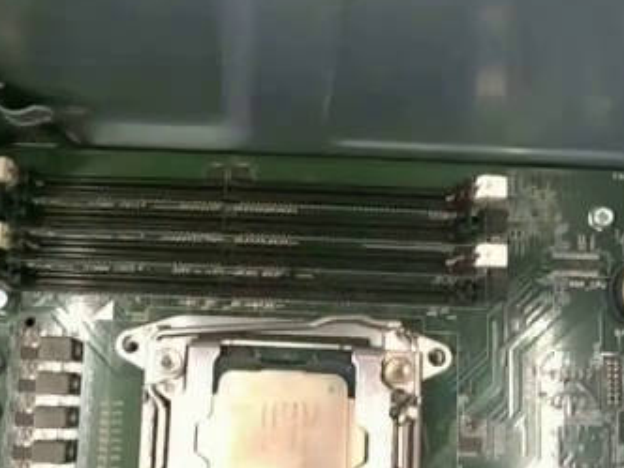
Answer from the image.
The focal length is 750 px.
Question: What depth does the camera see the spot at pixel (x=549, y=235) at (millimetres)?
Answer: approx. 243mm

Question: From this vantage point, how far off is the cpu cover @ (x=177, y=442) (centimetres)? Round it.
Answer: approx. 21cm

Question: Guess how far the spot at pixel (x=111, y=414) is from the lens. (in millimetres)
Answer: approx. 219mm

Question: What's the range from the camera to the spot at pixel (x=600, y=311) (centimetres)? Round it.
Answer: approx. 24cm

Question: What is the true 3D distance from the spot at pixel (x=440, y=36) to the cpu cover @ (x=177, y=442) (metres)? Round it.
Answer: approx. 0.13m

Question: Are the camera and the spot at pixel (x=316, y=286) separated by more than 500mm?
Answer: no

